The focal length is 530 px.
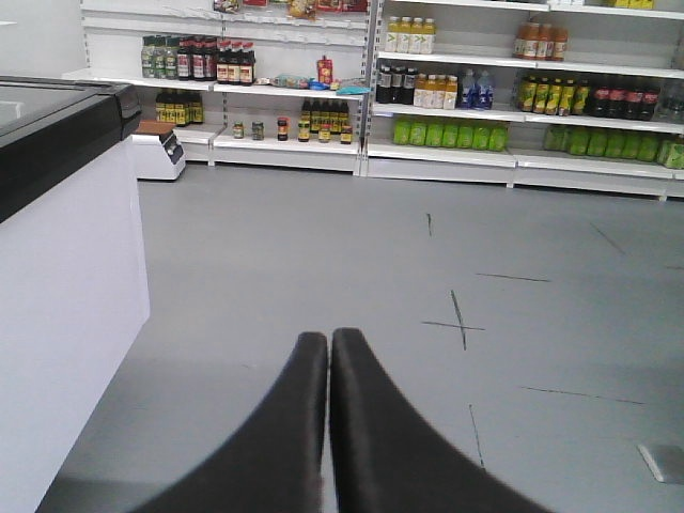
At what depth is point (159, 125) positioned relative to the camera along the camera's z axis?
10.259 feet

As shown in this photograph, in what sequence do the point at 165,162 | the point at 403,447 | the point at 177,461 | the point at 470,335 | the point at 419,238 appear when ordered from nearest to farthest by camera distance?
the point at 403,447, the point at 177,461, the point at 470,335, the point at 419,238, the point at 165,162

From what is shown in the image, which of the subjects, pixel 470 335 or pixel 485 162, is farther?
pixel 485 162

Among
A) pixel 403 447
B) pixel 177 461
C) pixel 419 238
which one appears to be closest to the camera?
pixel 403 447

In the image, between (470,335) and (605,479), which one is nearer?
(605,479)

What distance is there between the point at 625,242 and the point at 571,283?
64.4 centimetres

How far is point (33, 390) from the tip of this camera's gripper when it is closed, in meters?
0.768

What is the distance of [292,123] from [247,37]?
604mm

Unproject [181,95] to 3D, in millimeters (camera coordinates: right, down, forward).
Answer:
(-963, -904, 3491)

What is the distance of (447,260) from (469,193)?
93.6cm

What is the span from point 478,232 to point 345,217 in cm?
65.7

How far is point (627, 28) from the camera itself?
3.257m

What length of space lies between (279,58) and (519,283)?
2.175 metres

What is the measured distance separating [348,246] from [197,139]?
1460mm

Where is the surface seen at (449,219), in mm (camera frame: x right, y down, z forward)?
(626, -70, 2726)

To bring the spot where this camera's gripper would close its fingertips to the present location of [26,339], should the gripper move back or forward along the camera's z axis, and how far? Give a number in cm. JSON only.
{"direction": "forward", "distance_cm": 59.5}

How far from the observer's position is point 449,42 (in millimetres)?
3368

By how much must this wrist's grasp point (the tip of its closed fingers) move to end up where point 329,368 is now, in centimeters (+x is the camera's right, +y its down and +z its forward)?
(0.0, 0.5, 1.7)

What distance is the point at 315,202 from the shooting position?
9.329 feet

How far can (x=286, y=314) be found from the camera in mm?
1847

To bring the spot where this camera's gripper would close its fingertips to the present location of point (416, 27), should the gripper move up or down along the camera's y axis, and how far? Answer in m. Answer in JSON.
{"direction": "up", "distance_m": 1.212}

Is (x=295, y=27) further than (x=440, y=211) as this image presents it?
Yes

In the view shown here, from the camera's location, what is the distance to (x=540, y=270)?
2268 millimetres

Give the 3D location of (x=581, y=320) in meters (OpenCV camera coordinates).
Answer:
(0.924, 0.316, 1.938)

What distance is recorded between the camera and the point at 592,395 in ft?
5.240

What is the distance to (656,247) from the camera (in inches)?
100.80

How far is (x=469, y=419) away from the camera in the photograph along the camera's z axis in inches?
58.34
